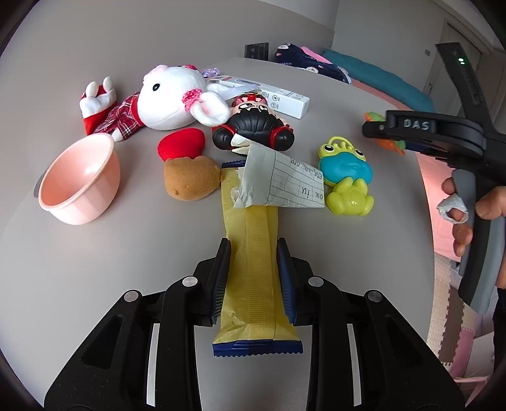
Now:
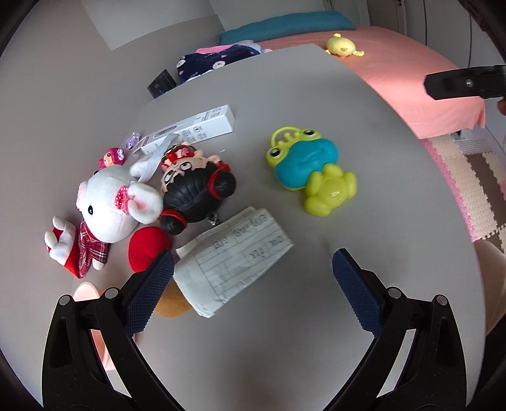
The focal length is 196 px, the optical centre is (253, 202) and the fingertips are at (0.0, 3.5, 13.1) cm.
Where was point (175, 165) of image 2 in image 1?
[255, 102]
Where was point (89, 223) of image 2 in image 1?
[144, 96]
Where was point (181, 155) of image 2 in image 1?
[260, 101]
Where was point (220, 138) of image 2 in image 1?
[287, 116]
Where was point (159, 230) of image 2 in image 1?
[204, 139]
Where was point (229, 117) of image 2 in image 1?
[304, 107]
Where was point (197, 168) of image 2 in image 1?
[272, 115]
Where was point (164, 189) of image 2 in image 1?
[236, 111]
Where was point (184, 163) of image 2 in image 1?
[262, 105]
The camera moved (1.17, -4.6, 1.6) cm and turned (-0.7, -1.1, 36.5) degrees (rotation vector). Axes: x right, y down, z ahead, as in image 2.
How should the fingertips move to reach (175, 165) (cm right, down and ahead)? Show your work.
Same point in image 1: (255, 102)
Lens distortion: too large to triangulate
Depth by eye: about 14.1 cm
Right of the camera: about -6.0 cm
Down from the camera: about -2.9 cm
Offset = (right, down, depth) - fingertips = (-6.0, -2.9, 14.1) - (0.0, 3.5, 13.1) = (-6.0, -6.4, 1.0) cm
If I closed now, would that point be between the fingertips? no
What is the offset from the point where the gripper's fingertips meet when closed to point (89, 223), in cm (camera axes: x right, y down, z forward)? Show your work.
Same point in image 1: (144, 96)
Lens distortion: too large to triangulate
Depth by eye: about 14.6 cm
Right of the camera: about -16.8 cm
Down from the camera: about 2.1 cm
Offset = (right, down, depth) - fingertips = (-16.8, 2.1, 14.6) - (0.0, 3.5, 13.1) = (-16.8, -1.4, 1.5) cm
If I closed now, would that point be between the fingertips? no
